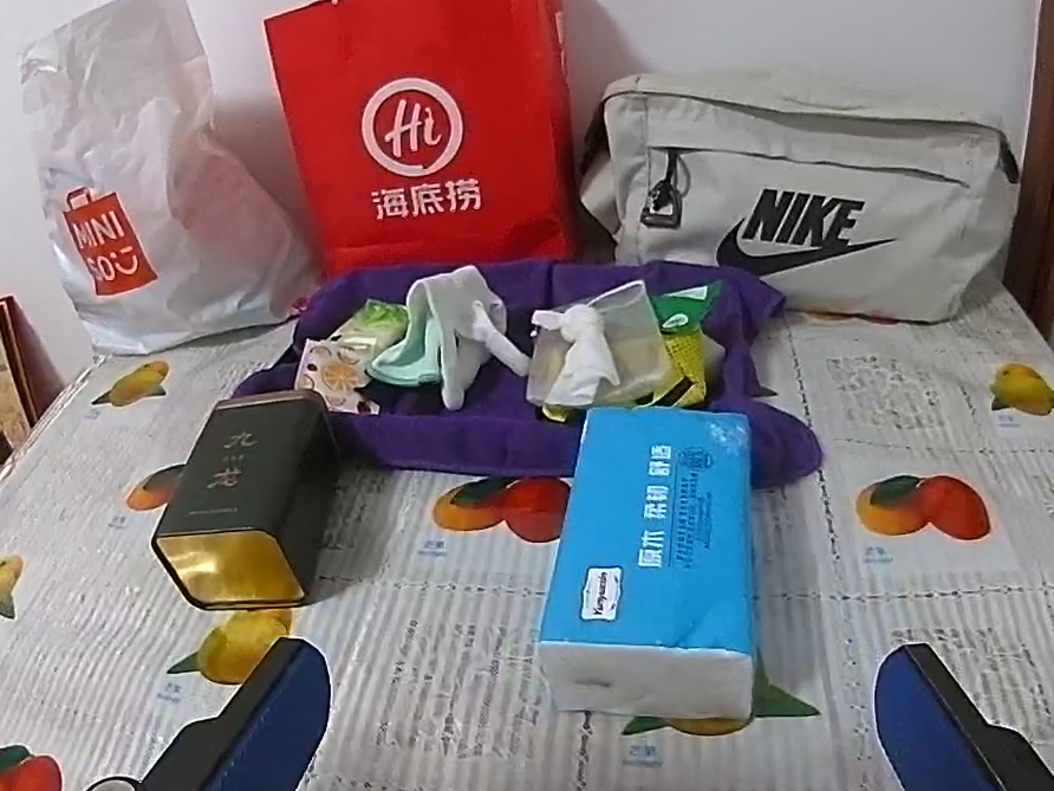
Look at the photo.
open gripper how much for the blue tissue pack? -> roughly 8.5 centimetres
